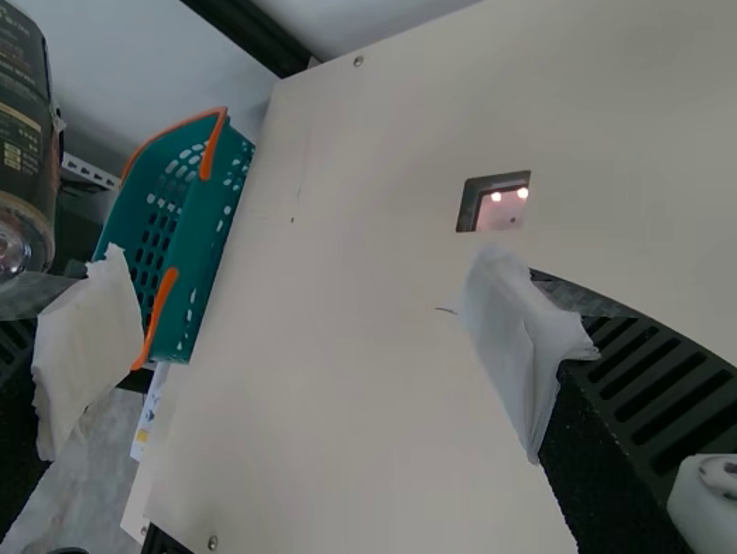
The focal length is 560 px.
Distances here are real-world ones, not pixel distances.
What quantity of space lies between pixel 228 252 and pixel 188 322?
105mm

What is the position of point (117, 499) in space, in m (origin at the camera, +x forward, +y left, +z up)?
(1.981, 0.931, -0.826)

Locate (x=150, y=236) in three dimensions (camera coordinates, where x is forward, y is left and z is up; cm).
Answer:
(89.3, 36.0, 6.6)

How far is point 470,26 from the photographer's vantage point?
55.4 cm

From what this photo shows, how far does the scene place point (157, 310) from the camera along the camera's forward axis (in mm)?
676

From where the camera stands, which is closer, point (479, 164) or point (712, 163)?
point (712, 163)

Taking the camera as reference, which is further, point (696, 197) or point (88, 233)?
point (88, 233)

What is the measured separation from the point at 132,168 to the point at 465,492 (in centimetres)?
74.1

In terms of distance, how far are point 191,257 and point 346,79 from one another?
29.2 cm

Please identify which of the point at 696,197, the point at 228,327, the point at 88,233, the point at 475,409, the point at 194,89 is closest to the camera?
the point at 696,197

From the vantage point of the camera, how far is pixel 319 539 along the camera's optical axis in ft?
1.534

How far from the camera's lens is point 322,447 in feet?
1.644

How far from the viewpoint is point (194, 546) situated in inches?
22.39

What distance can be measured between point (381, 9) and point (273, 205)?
0.868ft

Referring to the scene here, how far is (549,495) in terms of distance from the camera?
36.2 centimetres

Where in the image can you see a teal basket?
(172,231)

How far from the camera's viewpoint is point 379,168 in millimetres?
573

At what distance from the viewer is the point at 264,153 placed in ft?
2.409
